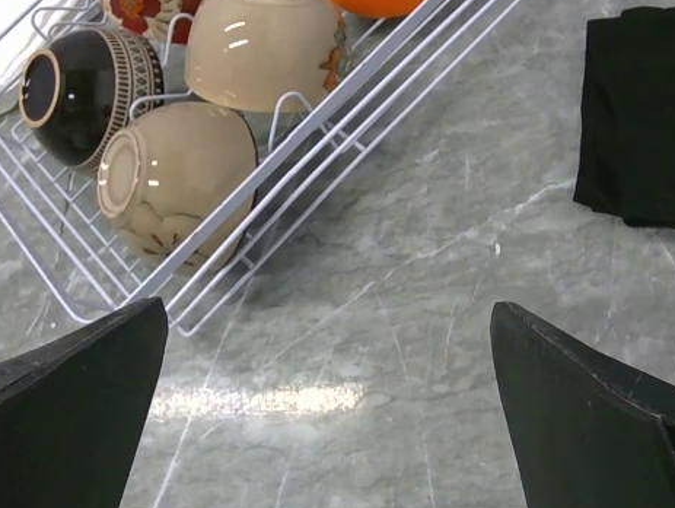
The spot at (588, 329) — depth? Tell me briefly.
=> Looking through the camera, the spot at (588, 329) is about 336 mm away.
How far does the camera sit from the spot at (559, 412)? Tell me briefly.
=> Seen from the camera, the spot at (559, 412) lies at a depth of 102 mm.
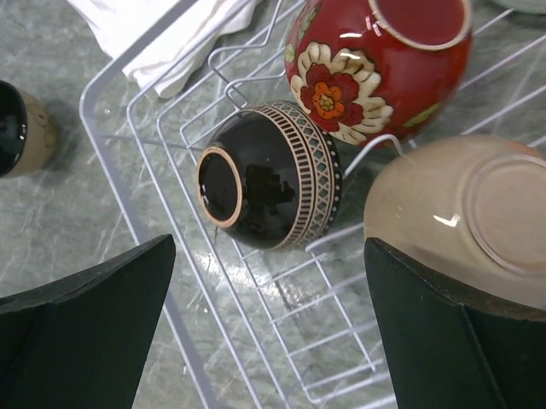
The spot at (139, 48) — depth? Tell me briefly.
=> Looking through the camera, the spot at (139, 48) is about 231 mm away.
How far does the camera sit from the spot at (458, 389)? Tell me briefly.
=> Seen from the camera, the spot at (458, 389) lies at a depth of 72 mm.
